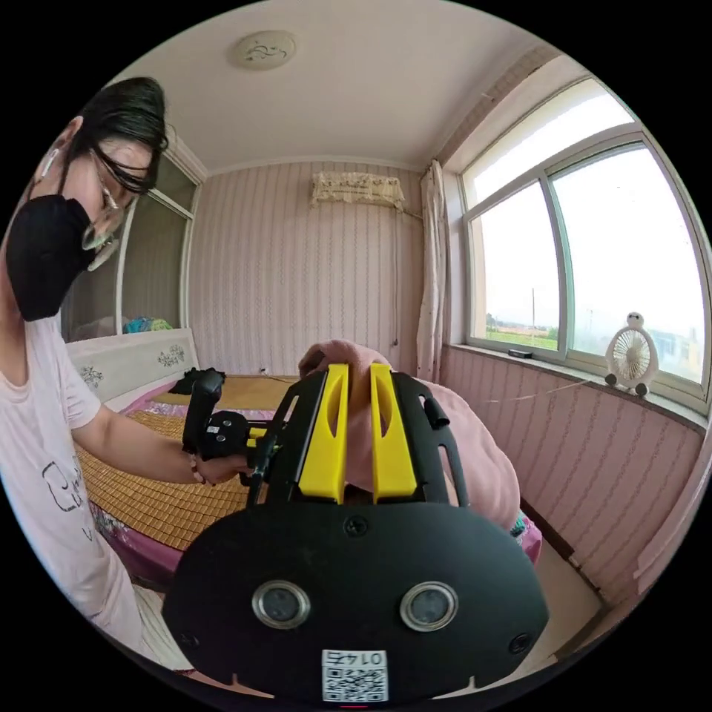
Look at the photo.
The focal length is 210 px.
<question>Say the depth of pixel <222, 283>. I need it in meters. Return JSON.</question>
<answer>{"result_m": 2.05}</answer>
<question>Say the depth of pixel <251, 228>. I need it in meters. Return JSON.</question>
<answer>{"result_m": 1.96}</answer>
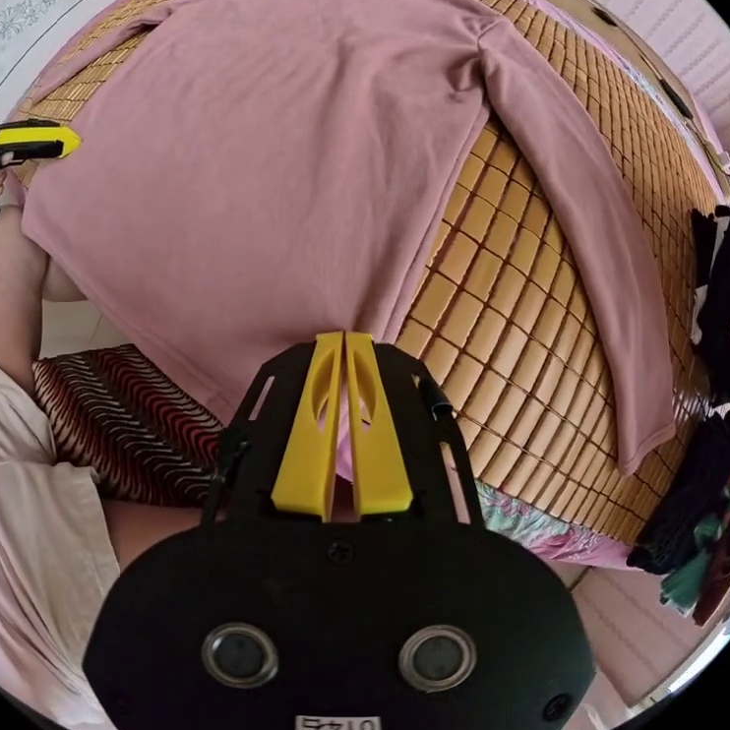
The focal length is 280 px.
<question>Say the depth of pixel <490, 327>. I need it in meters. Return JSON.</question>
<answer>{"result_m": 0.21}</answer>
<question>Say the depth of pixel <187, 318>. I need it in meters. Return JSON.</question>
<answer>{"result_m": 0.18}</answer>
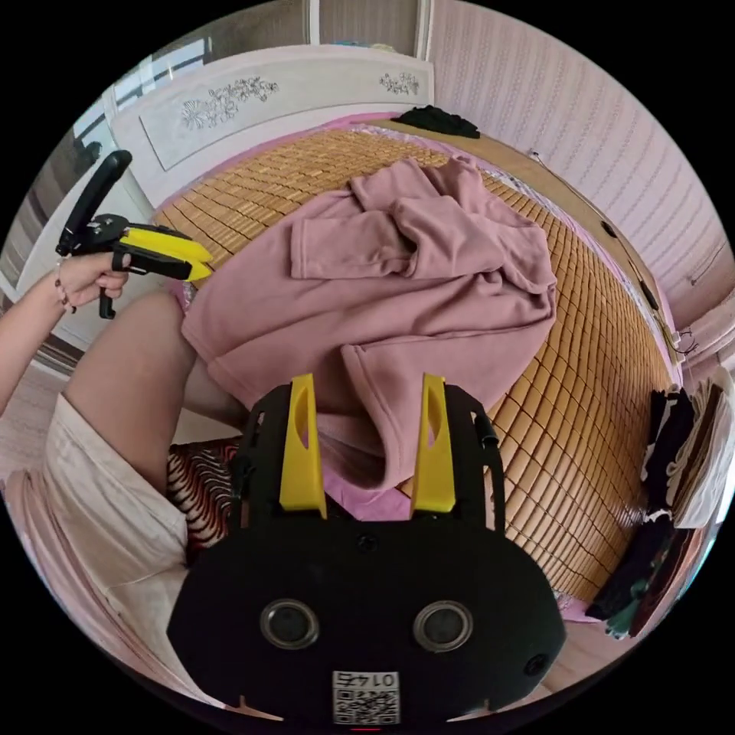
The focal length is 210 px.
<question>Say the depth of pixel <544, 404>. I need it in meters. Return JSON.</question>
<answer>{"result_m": 0.23}</answer>
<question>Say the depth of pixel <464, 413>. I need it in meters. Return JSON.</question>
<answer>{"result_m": 0.09}</answer>
